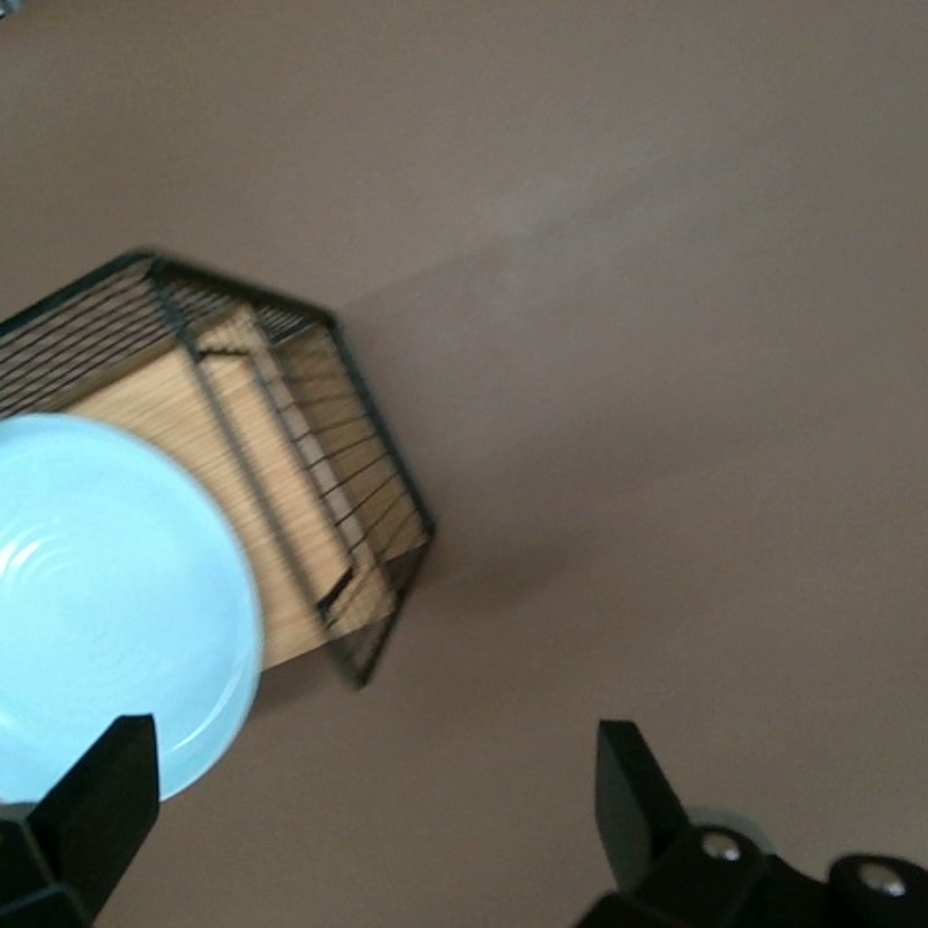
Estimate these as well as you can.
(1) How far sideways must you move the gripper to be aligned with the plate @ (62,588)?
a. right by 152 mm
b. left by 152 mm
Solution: b
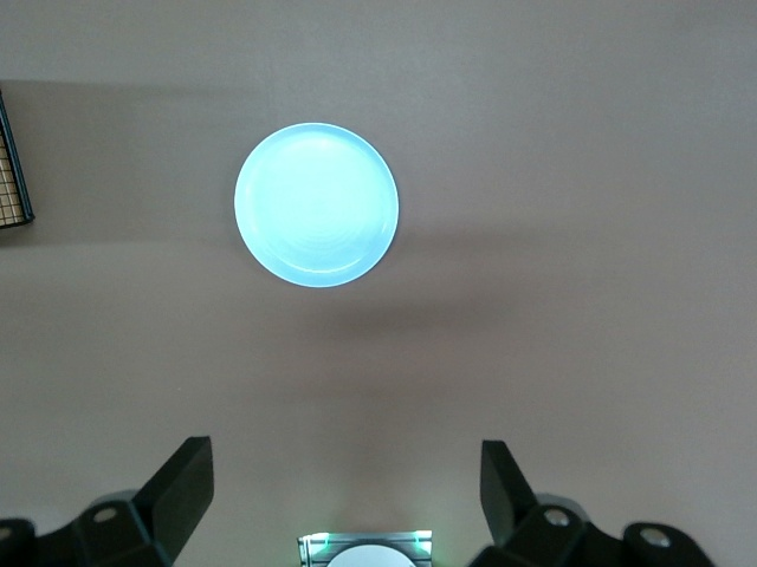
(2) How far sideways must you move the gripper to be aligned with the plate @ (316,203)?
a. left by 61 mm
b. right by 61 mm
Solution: a
